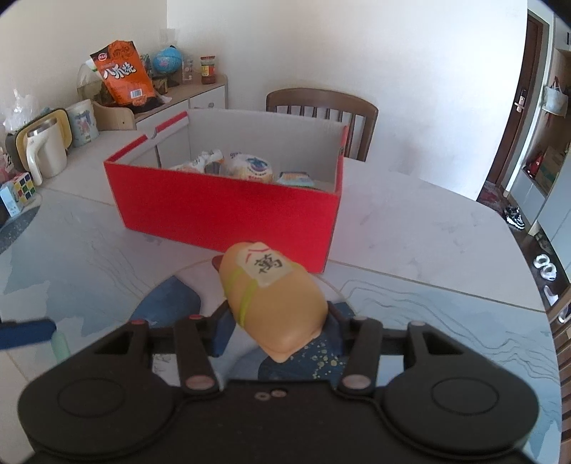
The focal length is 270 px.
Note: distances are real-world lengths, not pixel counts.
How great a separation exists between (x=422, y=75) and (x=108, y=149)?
1111 millimetres

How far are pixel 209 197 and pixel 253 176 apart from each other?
0.418 ft

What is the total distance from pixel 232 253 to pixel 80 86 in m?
0.958

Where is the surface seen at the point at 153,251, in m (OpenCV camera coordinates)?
(-0.158, 0.009, 0.306)

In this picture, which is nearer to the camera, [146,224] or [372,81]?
[146,224]

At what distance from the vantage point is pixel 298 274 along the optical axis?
4.75 inches

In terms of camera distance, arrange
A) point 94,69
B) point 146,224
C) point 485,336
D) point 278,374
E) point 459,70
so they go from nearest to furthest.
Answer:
point 278,374, point 485,336, point 146,224, point 94,69, point 459,70

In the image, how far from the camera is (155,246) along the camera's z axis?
314mm

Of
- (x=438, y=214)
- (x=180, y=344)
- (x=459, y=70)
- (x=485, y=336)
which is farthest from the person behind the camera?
(x=459, y=70)

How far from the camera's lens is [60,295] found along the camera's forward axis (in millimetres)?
242

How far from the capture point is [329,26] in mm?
762

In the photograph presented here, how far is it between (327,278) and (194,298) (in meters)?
0.147

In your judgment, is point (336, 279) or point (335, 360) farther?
point (336, 279)

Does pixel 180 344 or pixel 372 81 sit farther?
pixel 372 81

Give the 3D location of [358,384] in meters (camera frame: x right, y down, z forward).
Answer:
(0.019, 0.034, 0.056)

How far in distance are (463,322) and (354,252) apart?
0.166 metres

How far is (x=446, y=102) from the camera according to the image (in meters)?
0.808

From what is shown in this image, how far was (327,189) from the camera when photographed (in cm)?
41.9

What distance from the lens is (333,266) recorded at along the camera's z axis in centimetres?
30.5

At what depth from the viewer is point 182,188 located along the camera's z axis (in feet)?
0.827

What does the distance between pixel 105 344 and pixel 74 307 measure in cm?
25.1

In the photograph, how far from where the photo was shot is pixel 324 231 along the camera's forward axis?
24.9 cm

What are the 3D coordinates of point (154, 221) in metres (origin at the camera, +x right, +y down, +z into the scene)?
(-0.155, -0.028, 0.304)
